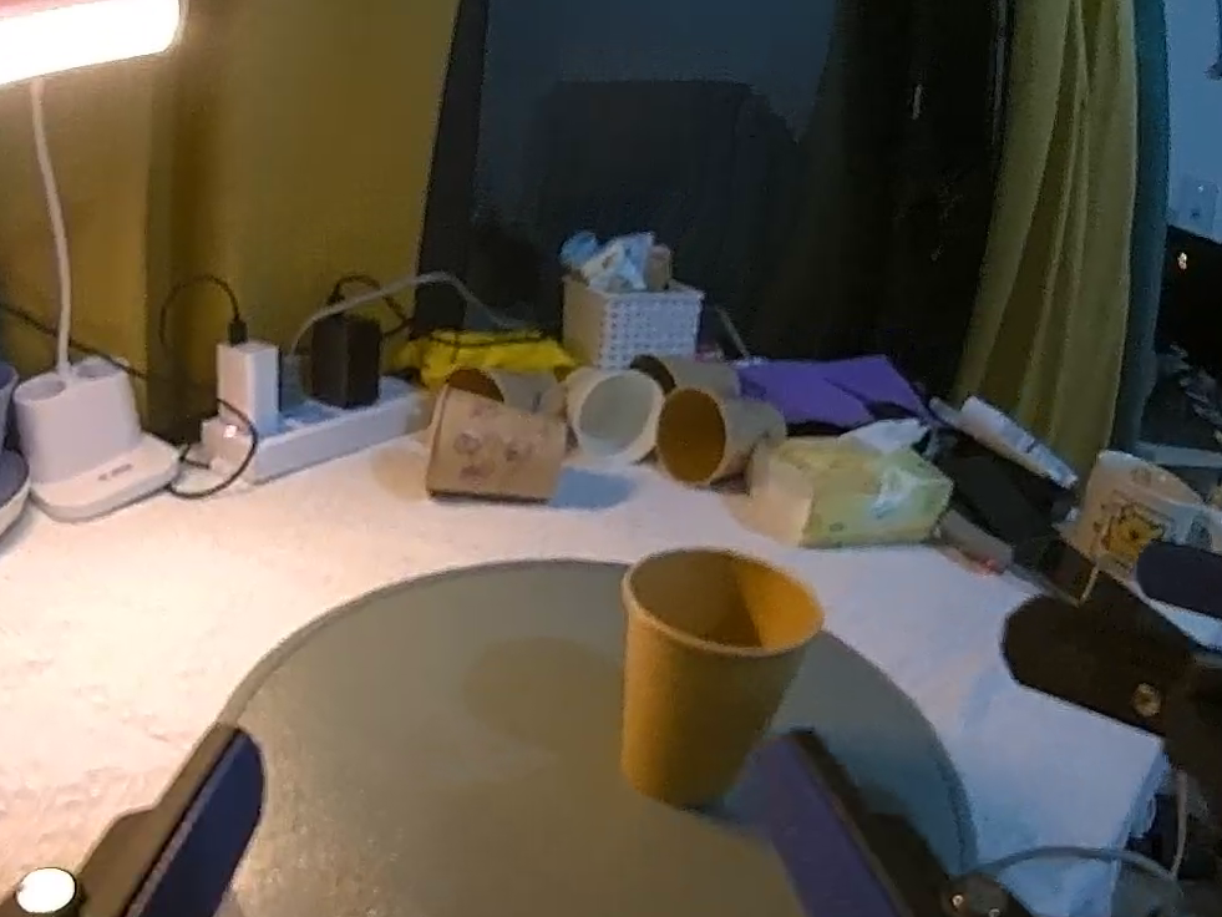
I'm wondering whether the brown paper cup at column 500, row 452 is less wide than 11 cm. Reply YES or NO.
YES.
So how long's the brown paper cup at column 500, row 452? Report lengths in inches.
Approximately 3.4 in.
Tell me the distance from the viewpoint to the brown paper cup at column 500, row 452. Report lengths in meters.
Approximately 0.472 m.
